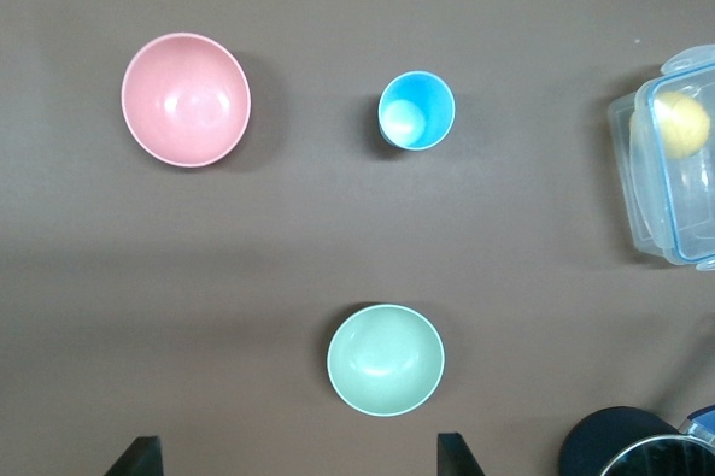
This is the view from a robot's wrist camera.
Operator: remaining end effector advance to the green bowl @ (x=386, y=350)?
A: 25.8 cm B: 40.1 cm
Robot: B
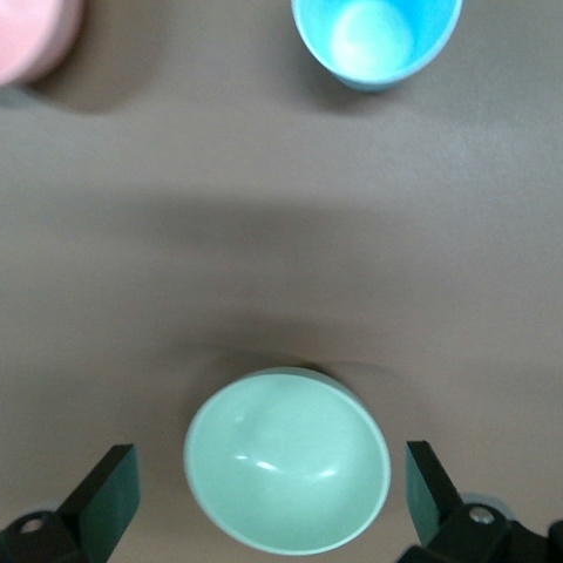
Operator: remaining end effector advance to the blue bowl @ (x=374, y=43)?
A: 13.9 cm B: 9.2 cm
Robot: A
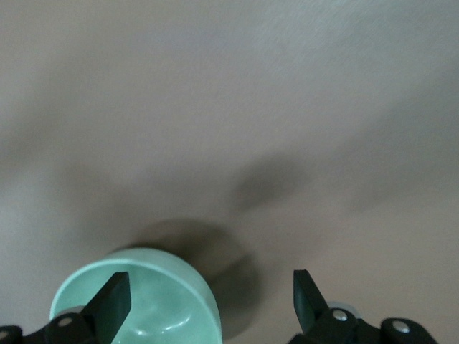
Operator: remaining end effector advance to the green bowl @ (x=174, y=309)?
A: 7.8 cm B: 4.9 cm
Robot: A
